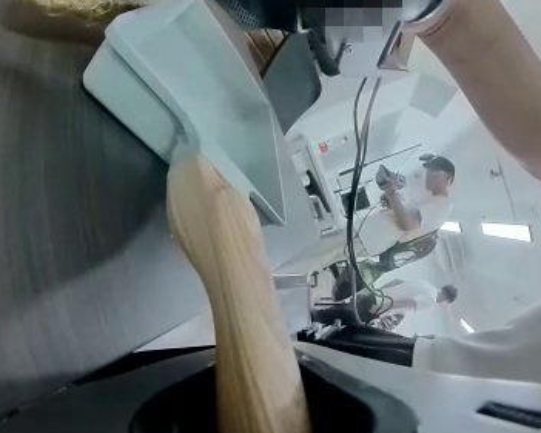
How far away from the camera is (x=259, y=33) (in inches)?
30.93

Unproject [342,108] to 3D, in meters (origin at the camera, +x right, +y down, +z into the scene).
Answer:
(0.402, -0.602, 1.212)

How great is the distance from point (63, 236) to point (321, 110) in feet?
4.291

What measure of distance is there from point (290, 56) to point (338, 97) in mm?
515

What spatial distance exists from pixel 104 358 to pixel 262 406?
0.054m

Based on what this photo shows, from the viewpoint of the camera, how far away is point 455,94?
3.301 feet

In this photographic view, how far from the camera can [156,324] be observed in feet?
0.278

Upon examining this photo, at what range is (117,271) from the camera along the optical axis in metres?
0.077

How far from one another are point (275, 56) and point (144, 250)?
82.1 centimetres

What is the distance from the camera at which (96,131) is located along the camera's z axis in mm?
84

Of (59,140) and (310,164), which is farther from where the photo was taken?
(310,164)

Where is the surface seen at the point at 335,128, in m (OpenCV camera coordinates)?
(0.406, -0.554, 1.398)

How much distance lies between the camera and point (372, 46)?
0.387 ft

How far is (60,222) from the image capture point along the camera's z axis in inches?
2.37

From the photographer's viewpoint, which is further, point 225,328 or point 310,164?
point 310,164

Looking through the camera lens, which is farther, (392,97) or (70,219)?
(392,97)

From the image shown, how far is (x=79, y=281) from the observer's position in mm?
61
